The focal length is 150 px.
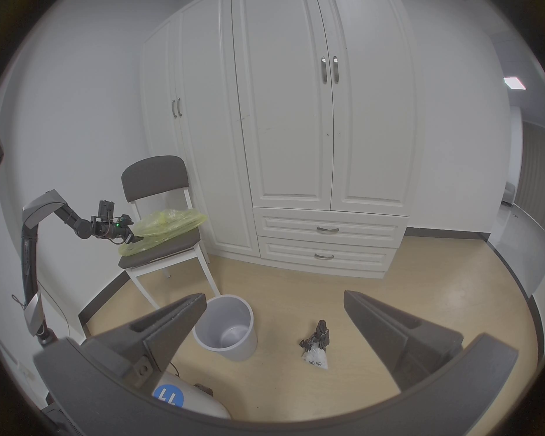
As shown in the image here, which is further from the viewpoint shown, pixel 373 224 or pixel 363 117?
pixel 373 224

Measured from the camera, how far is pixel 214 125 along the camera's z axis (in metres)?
0.654

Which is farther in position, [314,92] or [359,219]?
[359,219]

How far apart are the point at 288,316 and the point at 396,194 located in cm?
77.1

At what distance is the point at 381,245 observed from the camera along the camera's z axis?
678mm

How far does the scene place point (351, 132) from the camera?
0.512 meters

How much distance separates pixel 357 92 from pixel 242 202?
73.9 cm

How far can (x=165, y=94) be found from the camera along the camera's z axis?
0.625m

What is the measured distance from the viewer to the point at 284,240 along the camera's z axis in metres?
0.854

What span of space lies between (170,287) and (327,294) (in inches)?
39.70

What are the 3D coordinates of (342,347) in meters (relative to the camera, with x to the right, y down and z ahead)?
(0.307, 0.565, 0.499)

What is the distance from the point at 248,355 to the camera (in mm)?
487

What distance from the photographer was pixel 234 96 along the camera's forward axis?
1.847 ft

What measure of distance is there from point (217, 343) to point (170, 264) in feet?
1.333

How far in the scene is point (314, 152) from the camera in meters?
0.596

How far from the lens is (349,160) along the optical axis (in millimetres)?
566

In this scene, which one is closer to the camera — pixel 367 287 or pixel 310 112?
pixel 310 112

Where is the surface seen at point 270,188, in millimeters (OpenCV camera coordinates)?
(-7, -142, 734)

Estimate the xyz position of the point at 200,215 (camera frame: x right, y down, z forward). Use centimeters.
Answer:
(-33.7, -1.1, 67.3)

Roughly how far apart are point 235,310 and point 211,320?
0.371ft

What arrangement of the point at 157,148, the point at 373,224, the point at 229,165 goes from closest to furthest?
the point at 373,224
the point at 229,165
the point at 157,148

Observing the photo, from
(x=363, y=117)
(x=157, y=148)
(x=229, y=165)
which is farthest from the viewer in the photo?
(x=157, y=148)

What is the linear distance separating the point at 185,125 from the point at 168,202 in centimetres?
61.0
